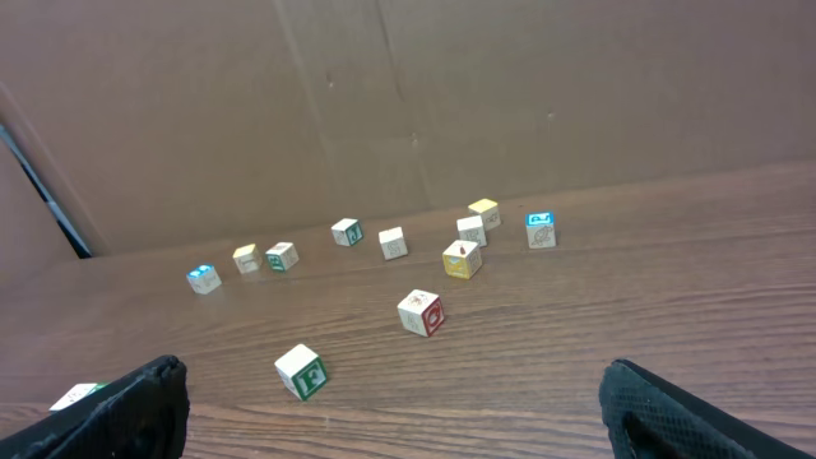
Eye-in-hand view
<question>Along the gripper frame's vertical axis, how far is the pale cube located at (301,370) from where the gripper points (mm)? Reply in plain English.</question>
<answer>You'd move 182 mm down.</answer>
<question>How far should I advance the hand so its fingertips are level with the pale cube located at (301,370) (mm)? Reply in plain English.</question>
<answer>194 mm in the pointing direction.</answer>
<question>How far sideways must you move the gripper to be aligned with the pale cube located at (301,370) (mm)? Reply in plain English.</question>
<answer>About 88 mm to the left, I think.</answer>
